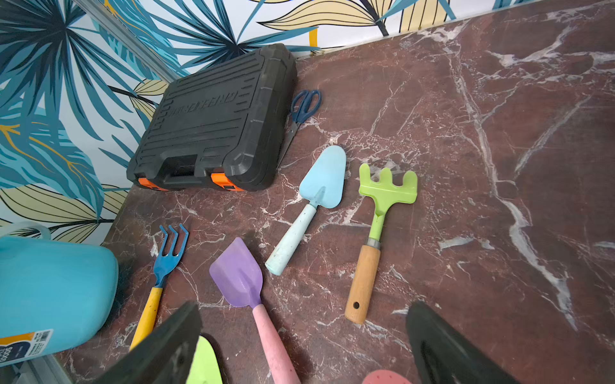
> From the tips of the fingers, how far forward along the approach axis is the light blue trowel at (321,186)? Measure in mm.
237 millimeters
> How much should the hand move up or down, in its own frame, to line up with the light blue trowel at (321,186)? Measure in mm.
57 millimeters down
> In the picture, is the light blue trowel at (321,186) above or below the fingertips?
above
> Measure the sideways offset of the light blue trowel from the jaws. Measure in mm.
27 millimeters right
